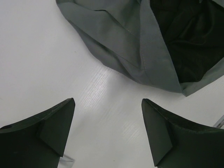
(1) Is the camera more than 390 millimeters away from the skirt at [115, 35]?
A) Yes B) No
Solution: B) No
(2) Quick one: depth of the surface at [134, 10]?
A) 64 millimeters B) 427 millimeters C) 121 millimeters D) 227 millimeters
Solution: D) 227 millimeters
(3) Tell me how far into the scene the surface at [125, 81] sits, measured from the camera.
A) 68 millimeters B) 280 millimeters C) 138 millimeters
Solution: B) 280 millimeters
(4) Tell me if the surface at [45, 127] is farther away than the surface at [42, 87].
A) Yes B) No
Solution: B) No
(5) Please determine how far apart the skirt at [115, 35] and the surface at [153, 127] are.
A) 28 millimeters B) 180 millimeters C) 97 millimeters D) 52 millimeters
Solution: B) 180 millimeters
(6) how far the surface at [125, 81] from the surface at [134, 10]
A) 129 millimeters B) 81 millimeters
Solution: A) 129 millimeters
